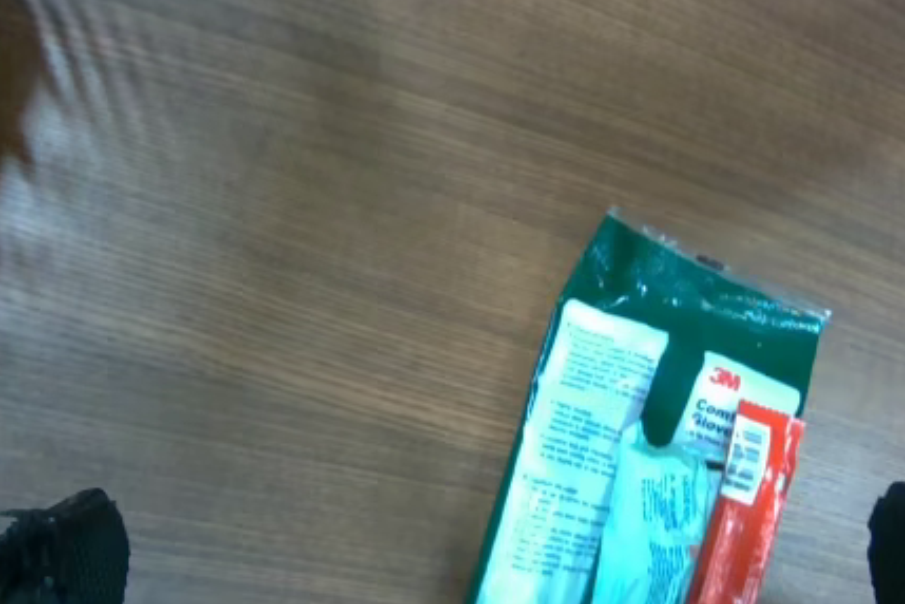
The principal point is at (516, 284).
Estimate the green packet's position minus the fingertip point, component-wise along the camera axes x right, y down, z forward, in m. (0.071, -0.011, 0.220)
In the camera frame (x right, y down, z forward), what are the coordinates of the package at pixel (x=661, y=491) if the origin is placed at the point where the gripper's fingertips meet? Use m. (0.060, 0.049, 0.182)
